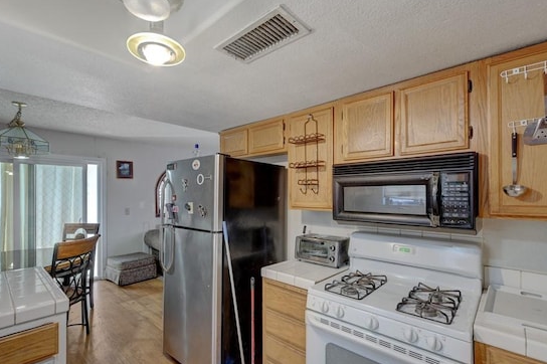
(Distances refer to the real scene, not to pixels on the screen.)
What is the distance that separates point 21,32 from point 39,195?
387cm

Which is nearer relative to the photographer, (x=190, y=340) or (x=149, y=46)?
(x=149, y=46)

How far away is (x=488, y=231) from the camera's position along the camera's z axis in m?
1.66

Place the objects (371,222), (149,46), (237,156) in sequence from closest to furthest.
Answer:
(149,46)
(371,222)
(237,156)

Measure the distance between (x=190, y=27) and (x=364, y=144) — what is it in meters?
1.25

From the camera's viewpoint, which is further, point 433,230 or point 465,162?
point 433,230

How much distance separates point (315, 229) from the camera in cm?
245

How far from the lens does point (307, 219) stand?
99.0 inches

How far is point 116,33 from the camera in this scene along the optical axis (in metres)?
1.35

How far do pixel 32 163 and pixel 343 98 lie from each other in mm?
4547

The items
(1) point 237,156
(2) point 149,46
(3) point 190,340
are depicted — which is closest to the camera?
(2) point 149,46

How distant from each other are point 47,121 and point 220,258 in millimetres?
3325

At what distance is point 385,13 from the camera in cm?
112

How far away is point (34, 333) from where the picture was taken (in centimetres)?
101

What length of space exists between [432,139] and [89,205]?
5.05 m

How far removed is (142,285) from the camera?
431 centimetres

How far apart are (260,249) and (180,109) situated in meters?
1.37

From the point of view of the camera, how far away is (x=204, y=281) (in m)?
2.04

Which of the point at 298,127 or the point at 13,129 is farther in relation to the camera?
the point at 13,129

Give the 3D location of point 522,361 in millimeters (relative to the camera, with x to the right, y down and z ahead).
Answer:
(992, 718, 1087)

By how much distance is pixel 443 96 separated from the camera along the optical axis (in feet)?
5.21

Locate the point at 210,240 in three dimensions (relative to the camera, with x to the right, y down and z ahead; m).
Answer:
(-0.47, 0.44, 2.02)

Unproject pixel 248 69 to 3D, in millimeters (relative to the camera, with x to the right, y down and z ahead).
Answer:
(-143, -635, 1583)
